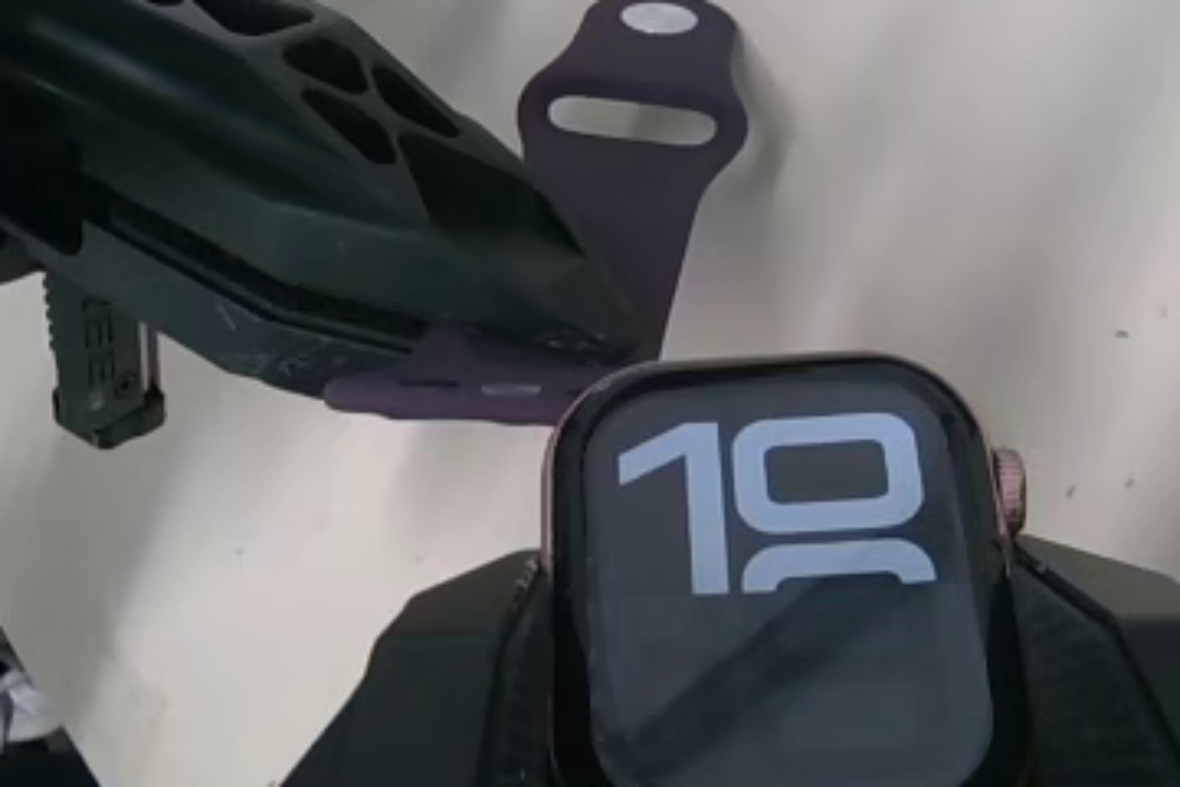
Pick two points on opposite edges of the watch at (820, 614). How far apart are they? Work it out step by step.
Actual span ~ 3.2 cm
Endpoints: (556, 625), (1015, 607)
Span in pixels = sqrt((1015 - 556)**2 + (625 - 607)**2) = 459 px
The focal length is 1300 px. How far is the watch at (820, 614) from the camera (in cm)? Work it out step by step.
Distance from the camera = focal length * actual span / span in pixels = 1300 * 3.2 / 459 = 9.1 cm
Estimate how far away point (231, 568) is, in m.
0.249
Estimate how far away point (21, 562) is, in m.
0.314
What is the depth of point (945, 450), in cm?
9.6
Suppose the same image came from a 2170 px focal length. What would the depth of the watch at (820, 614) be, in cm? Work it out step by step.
Distance from the camera = focal length * actual span / span in pixels = 2170 * 3.2 / 459 = 15.1 cm
